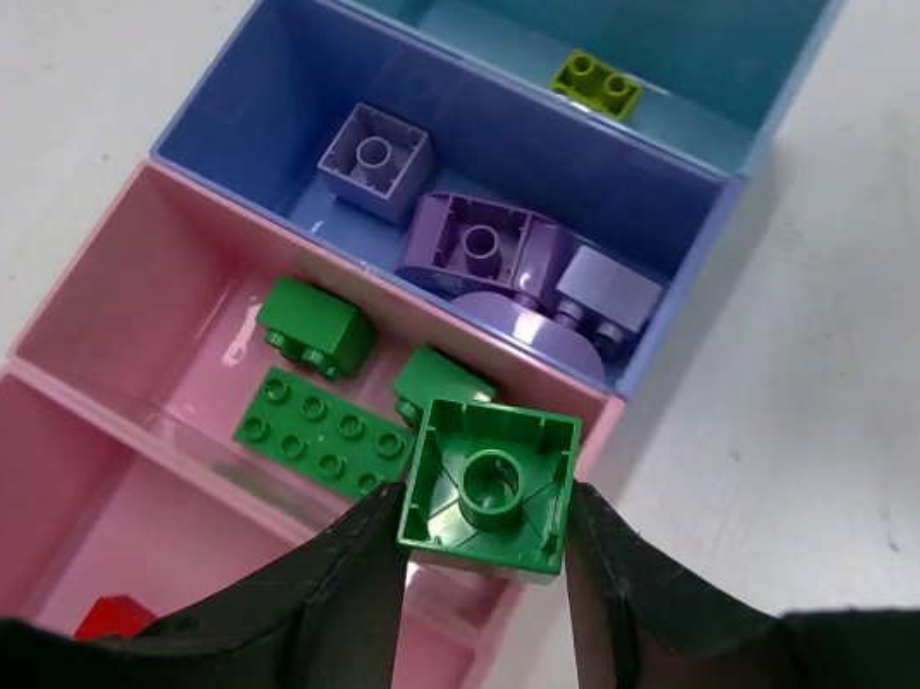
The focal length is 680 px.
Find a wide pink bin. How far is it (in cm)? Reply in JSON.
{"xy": [104, 481], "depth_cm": 25.3}
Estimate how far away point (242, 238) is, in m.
0.227
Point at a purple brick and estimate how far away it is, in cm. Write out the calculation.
Position in the image: (376, 164)
Endpoints: (332, 140), (423, 185)
Span in the image = sqrt((423 - 332)^2 + (185 - 140)^2) = 102 px
Real span ≈ 3.8 cm
Distance = focal length * real span / span in the image = 680 * 3.8 / 102 = 25.3 cm
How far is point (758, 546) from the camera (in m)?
0.245
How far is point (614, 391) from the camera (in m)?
0.184
